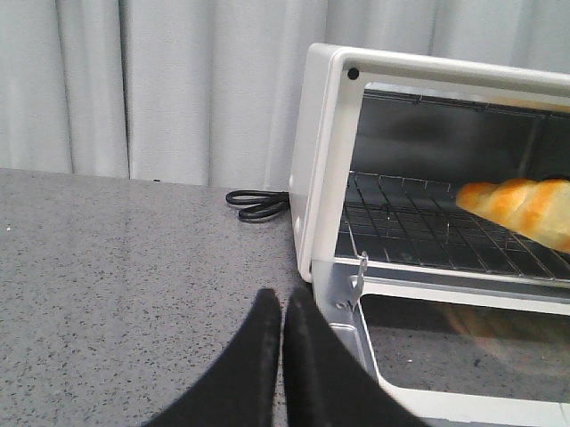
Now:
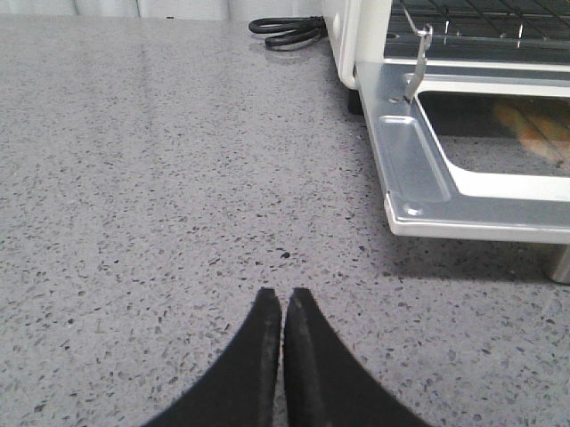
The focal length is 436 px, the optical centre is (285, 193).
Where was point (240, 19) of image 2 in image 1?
[218, 184]
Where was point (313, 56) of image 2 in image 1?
[279, 229]
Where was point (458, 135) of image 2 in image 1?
[396, 327]
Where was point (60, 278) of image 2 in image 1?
out of view
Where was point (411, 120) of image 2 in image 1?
[353, 328]
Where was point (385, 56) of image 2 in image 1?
[335, 255]
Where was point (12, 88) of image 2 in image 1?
[9, 257]
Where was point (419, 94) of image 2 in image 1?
[362, 297]
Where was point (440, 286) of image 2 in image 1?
out of view
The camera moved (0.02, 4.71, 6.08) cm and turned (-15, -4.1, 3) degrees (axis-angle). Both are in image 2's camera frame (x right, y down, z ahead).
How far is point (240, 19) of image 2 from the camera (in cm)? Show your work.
Same point in image 1: (218, 184)
Lens distortion: small
With the camera's turn undone = (218, 184) rotated by (15, 4.1, -3) degrees = (244, 70)
Disparity in y = 70 - 19 = 51 px
Pixels from centre = 70 - 193 = -123 px
Depth = (focal length * move down - pixels from centre * move ahead) / disparity = (436 * 4.71 - (-123) * 6.08) / 51 = (2053.56 - (-747.84)) / 51 = 2801.4 / 51 = 54.9 cm
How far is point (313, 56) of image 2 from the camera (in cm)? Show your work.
Same point in image 1: (279, 229)
Lens distortion: small
With the camera's turn undone = (279, 229) rotated by (15, 4.1, -3) degrees = (309, 113)
Disparity in y = 113 - 56 = 57 px
Pixels from centre = 113 - 193 = -80 px
Depth = (focal length * move down - pixels from centre * move ahead) / disparity = (436 * 4.71 - (-80) * 6.08) / 57 = (2053.56 - (-486.4)) / 57 = 2539.96 / 57 = 44.6 cm
